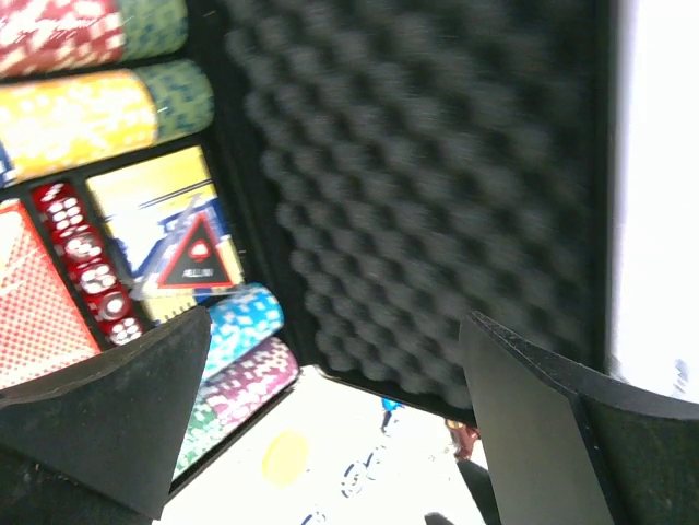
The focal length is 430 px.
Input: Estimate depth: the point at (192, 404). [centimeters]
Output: The camera sees the point at (192, 404) at a depth of 13.2 cm.
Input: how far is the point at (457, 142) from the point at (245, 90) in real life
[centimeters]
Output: The distance from the point at (245, 90) to the point at (457, 142) is 13.9 cm.
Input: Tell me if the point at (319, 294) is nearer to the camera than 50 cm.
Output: Yes
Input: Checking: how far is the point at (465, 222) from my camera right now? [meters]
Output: The estimated depth of the point at (465, 222) from the camera is 0.213 m.
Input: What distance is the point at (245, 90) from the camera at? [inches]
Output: Measured from the camera, the point at (245, 90) is 10.2 in away.
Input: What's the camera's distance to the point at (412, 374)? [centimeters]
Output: The point at (412, 374) sits 28.9 cm from the camera.
